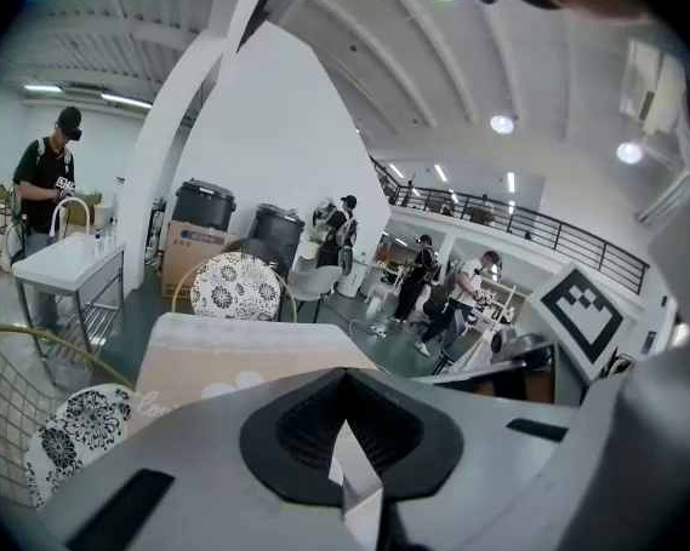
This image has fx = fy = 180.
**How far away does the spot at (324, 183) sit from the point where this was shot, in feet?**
Approx. 8.9 feet

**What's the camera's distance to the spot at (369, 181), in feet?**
Approx. 10.8 feet

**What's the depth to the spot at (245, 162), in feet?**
Approx. 6.2 feet

